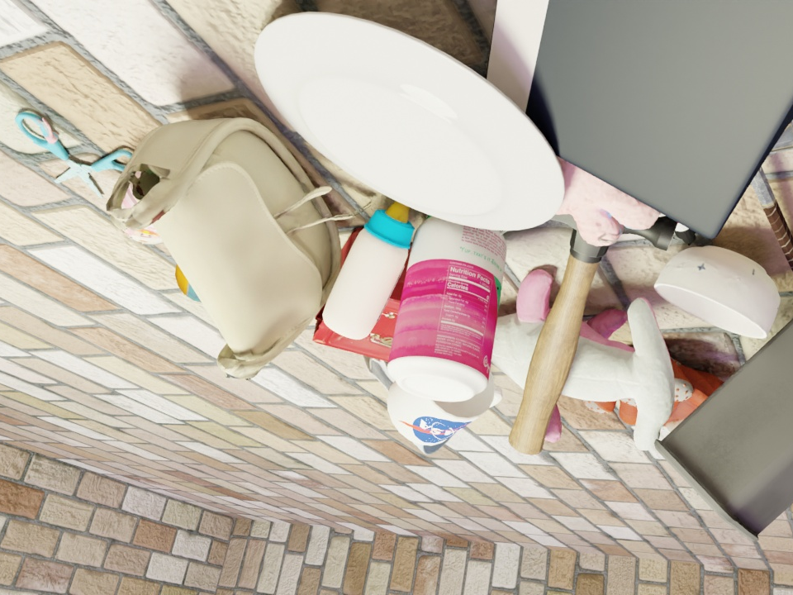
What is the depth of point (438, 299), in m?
0.638
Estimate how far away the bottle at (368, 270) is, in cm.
69.1
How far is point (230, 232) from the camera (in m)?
0.566
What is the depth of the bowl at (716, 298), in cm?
67.4
